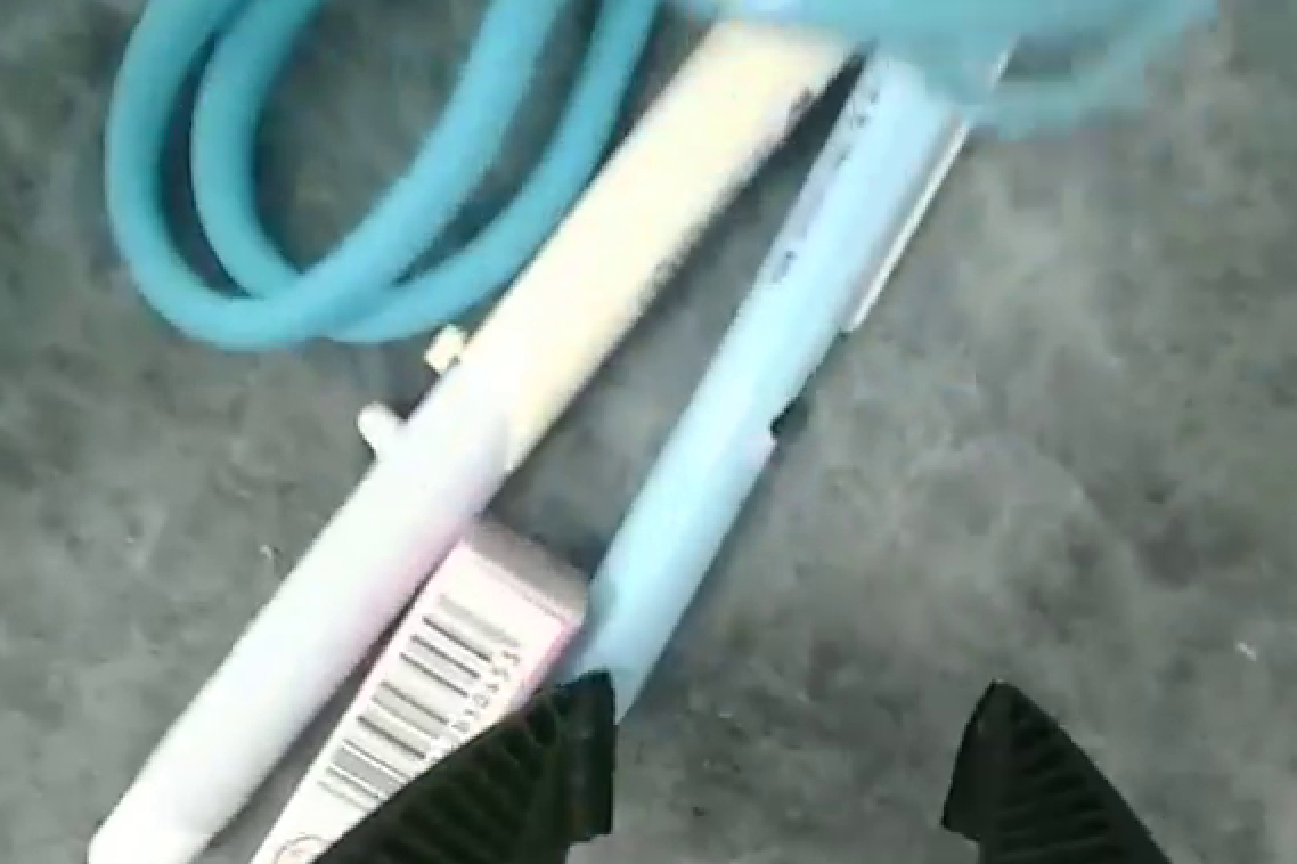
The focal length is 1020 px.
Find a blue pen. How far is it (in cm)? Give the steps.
Location: (739, 384)
Edges: (608, 672), (923, 88)
Span in pixels = √((923 - 608)² + (672 - 88)²) = 664 px
Actual span ≈ 7.2 cm
Depth = focal length · actual span / span in pixels = 1020 · 7.2 / 664 = 11.1 cm
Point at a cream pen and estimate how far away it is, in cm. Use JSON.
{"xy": [477, 406], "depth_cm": 10.8}
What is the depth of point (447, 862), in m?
0.095
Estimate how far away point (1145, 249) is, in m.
0.115
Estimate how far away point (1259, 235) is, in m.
0.115
